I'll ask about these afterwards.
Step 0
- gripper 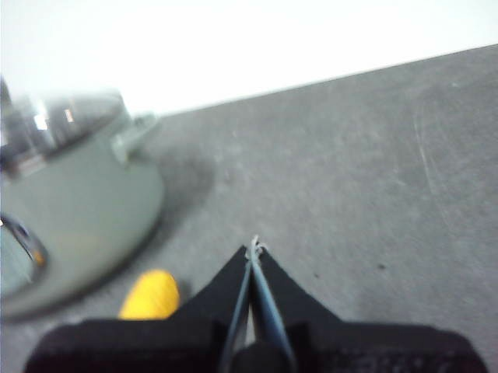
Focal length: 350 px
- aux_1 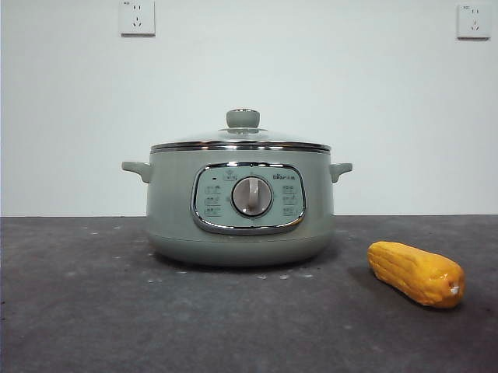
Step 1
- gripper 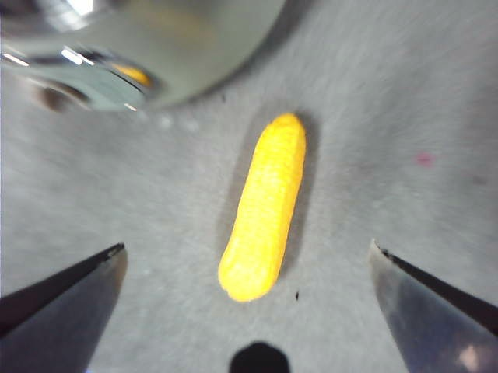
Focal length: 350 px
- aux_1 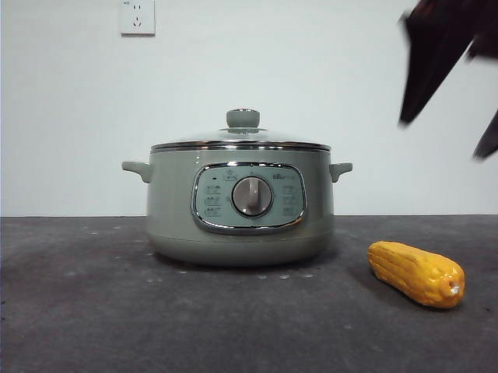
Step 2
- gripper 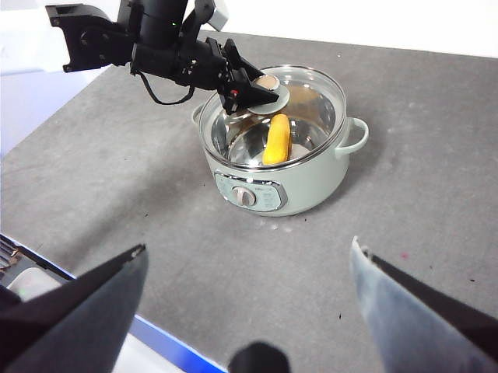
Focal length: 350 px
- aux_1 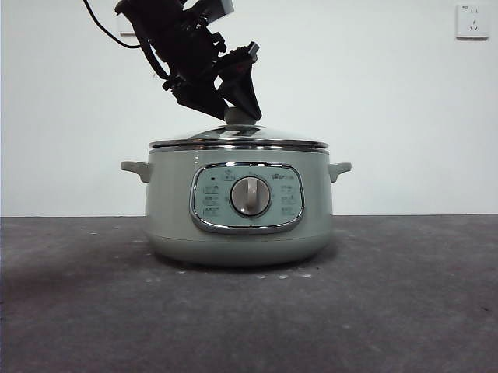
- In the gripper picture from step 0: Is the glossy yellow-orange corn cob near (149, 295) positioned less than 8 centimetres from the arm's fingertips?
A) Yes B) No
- B
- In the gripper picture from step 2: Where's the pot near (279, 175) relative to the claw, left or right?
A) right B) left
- A
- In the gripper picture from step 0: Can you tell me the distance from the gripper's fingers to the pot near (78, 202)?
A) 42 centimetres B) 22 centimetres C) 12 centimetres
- B
